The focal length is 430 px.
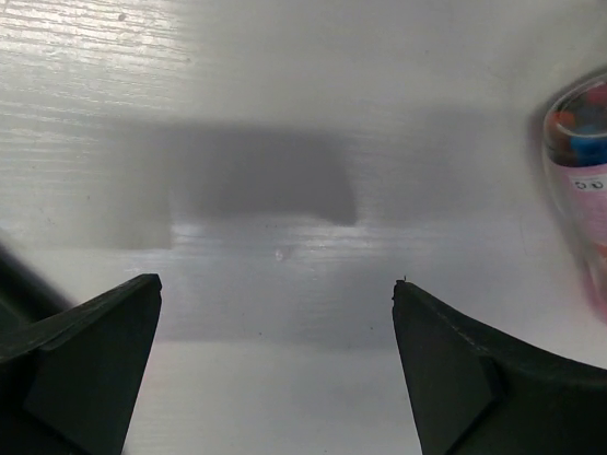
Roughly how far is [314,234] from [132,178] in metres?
0.071

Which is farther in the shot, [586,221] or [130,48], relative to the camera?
[586,221]

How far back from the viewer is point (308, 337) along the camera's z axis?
0.633 feet

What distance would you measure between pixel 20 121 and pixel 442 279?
17.3cm

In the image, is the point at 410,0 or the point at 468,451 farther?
the point at 410,0

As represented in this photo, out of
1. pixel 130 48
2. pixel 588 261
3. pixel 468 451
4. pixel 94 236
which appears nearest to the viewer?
pixel 468 451

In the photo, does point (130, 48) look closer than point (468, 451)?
No

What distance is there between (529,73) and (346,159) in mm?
74

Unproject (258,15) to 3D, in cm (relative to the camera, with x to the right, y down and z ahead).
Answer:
(-1.4, -6.7, 13.7)

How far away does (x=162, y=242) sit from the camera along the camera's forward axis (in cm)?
16.2

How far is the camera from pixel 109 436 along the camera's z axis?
0.357ft

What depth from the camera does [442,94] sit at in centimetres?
15.7

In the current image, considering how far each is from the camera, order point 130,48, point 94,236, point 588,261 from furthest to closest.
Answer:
point 588,261 > point 94,236 > point 130,48

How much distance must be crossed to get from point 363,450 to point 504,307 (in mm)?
108

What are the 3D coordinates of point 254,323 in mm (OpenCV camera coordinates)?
(-21, 42, 185)

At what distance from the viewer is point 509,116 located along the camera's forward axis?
0.165 m

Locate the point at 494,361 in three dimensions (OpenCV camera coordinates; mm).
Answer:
(35, 24, 78)

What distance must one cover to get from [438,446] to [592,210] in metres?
0.102

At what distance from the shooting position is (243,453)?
0.714ft

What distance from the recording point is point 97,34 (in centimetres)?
13.1

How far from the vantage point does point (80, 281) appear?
163mm

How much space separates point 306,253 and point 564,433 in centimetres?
12.5

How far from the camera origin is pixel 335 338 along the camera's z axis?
0.196 metres
